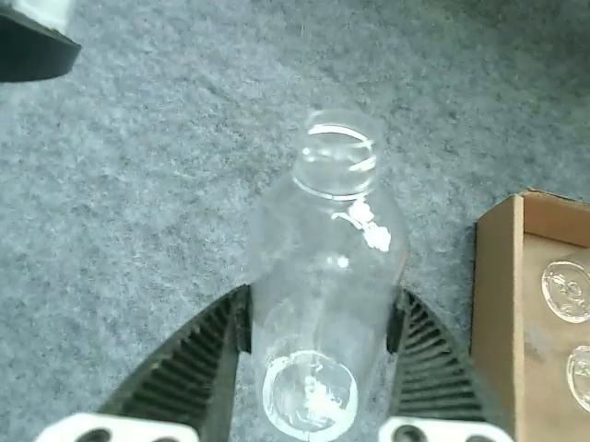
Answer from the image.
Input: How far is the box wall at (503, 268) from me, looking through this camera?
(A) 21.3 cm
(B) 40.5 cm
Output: (A) 21.3 cm
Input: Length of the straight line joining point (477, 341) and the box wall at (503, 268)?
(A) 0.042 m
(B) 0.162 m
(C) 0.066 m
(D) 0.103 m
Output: (A) 0.042 m
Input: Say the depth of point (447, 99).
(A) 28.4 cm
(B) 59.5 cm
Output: (A) 28.4 cm
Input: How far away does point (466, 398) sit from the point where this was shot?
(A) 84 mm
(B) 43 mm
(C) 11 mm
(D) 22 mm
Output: (A) 84 mm
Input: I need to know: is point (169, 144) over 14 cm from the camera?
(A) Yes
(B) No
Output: (A) Yes
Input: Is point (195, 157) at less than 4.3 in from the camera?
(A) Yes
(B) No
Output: (B) No
